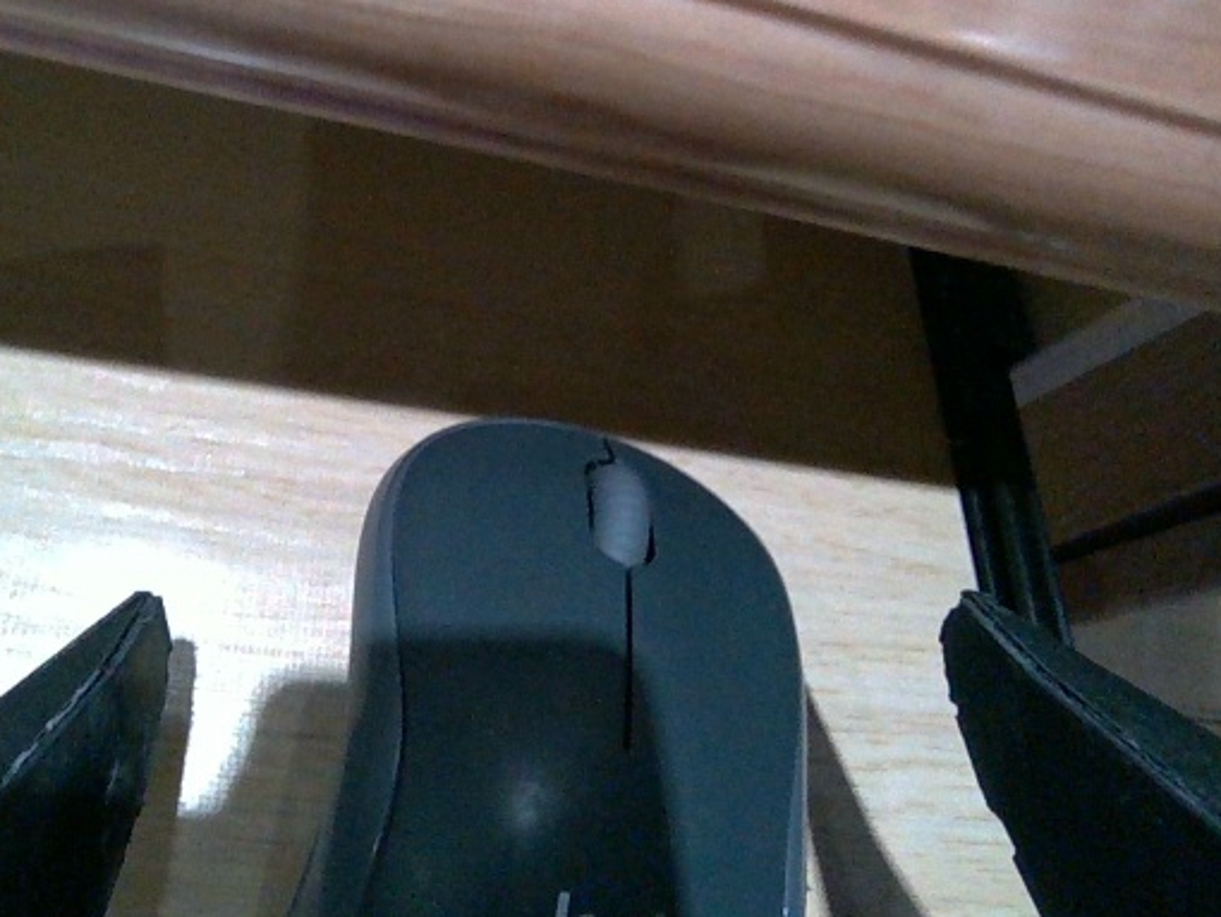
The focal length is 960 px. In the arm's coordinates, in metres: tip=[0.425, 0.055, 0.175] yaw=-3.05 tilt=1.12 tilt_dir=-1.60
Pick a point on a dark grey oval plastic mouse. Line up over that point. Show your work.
Dark grey oval plastic mouse: pixel (570, 750)
Where the gripper would land: (544, 631)
Offset right in the image ≈ 0.003 m
Offset up in the image ≈ -0.012 m
Image right, in the arm's axes = (cos(yaw), sin(yaw)) = (cos(-3.05), sin(-3.05)) = (-0.996, -0.091)
Image up, in the arm's axes = (-sin(yaw), cos(yaw)) = (0.091, -0.996)
Move = offset right × image right + offset up × image up = 0.003 × (-0.996, -0.091) + (-0.012) × (0.091, -0.996) = (-0.004, 0.012) m
Goal = tip + move = (0.425, 0.055) + (-0.004, 0.012) = (0.421, 0.067) m
Length of the move = √((-0.004)² + 0.012²) = 0.013 m
Lined up already (within 0.02 m)? 0.013 < 0.02, so yes
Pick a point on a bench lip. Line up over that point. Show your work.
Bench lip: pixel (424, 46)
Where the gripper would land: (544, 631)
Offset right in the image ≈ -0.023 m
Offset up in the image ≈ 0.035 m
Image right, in the arm's axes = (cos(yaw), sin(yaw)) = (cos(-3.05), sin(-3.05)) = (-0.996, -0.091)
Image up, in the arm's axes = (-sin(yaw), cos(yaw)) = (0.091, -0.996)
Move = offset right × image right + offset up × image up = -0.023 × (-0.996, -0.091) + 0.035 × (0.091, -0.996) = (0.026, -0.033) m
Goal = tip + move = (0.425, 0.055) + (0.026, -0.033) = (0.451, 0.022) m
Length of the move = √(0.026² + (-0.033)²) = 0.042 m
Lined up already (within 0.02 m)? 0.042 ≥ 0.02, so no
